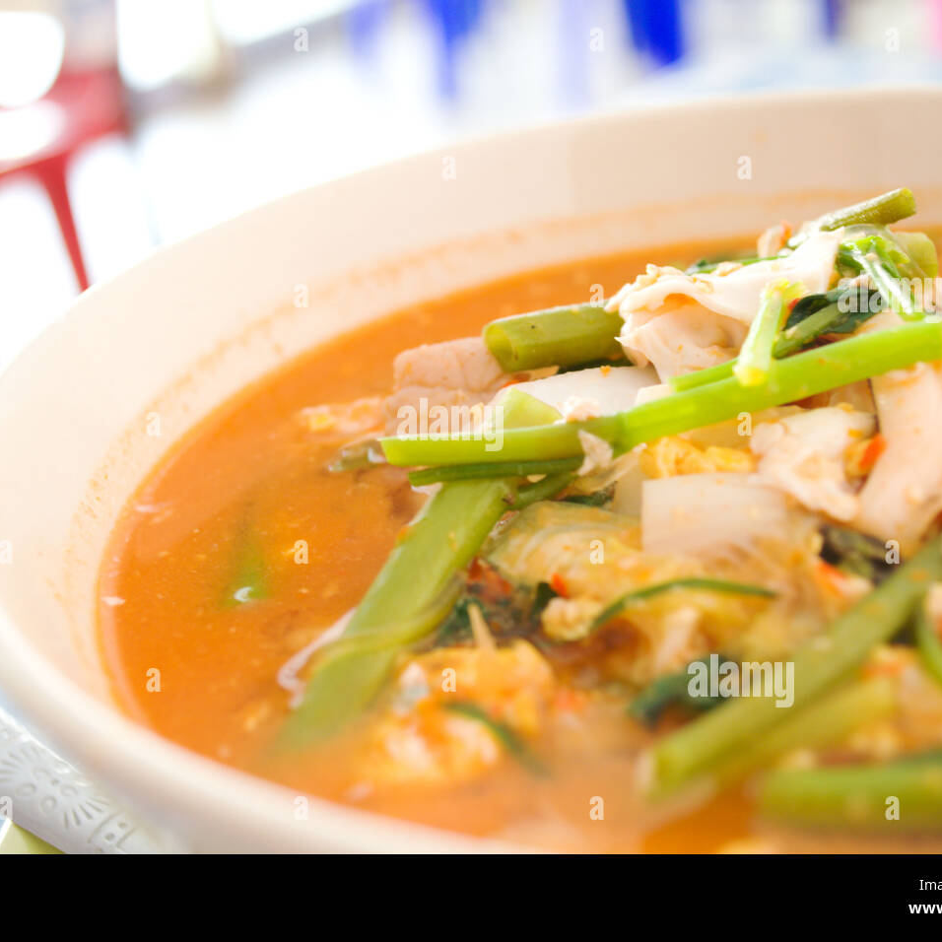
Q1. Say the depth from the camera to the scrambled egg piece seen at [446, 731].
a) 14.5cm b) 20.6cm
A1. b

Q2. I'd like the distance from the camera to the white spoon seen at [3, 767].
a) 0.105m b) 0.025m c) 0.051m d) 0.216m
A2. d

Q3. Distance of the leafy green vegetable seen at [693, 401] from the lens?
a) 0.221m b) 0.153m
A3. a

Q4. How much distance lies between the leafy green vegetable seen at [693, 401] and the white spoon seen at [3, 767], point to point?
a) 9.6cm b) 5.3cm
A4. a

